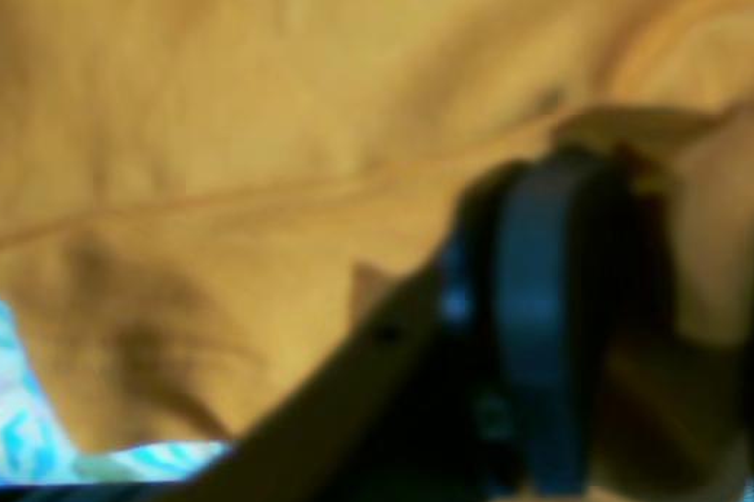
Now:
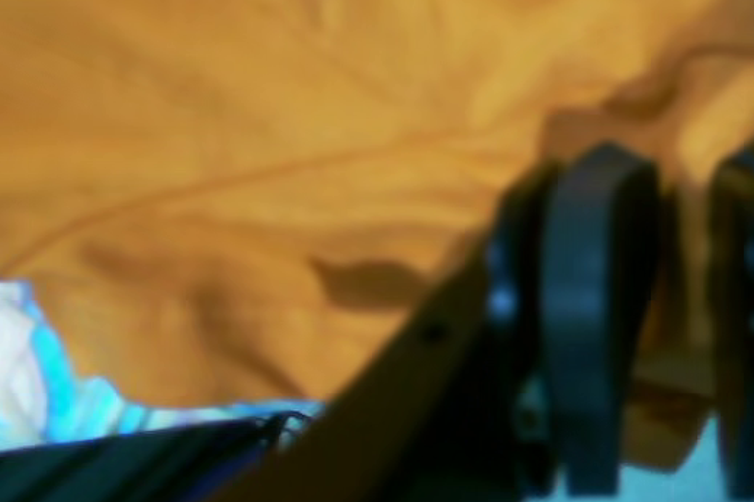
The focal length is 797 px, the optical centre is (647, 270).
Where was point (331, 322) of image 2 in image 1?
hidden
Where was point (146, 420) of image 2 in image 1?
hidden
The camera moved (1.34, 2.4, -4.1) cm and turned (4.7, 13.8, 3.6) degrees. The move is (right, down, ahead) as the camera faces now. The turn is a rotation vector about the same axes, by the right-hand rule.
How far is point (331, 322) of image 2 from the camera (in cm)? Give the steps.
Match in image 1: hidden, so can't triangulate
Depth ≈ 14.8 cm
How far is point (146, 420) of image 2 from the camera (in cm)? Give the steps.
Match in image 1: hidden, so can't triangulate
Depth ≈ 17.1 cm
